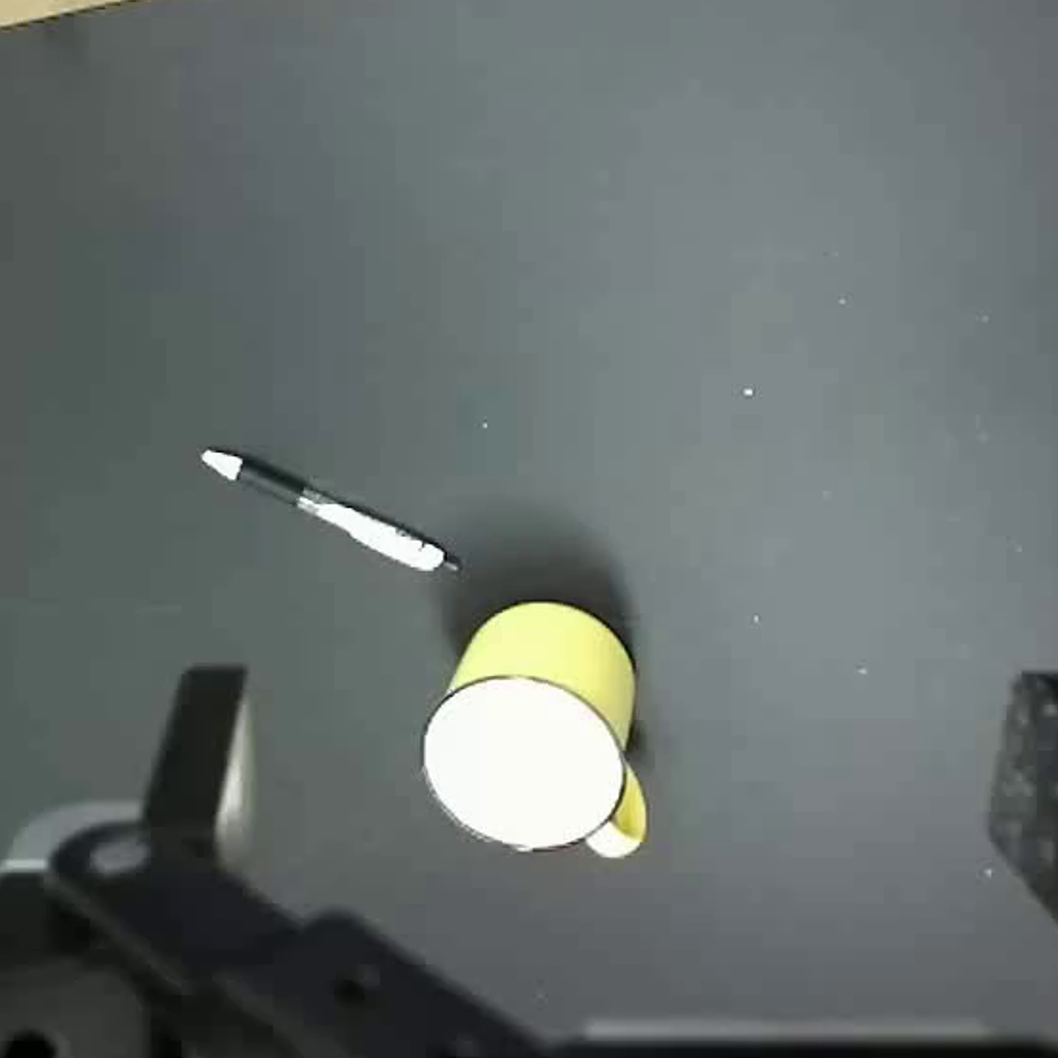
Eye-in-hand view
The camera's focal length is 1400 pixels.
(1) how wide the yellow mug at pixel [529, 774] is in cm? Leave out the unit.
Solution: 9.3
